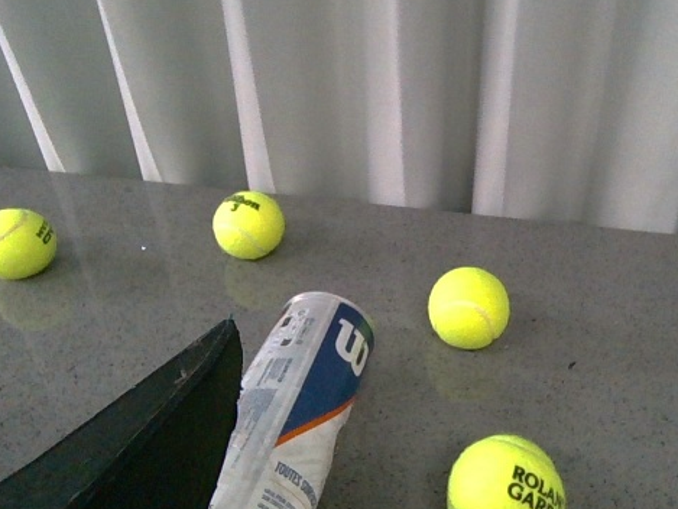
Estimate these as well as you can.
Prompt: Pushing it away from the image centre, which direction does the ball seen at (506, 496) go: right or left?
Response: right

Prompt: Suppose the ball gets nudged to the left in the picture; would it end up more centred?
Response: yes

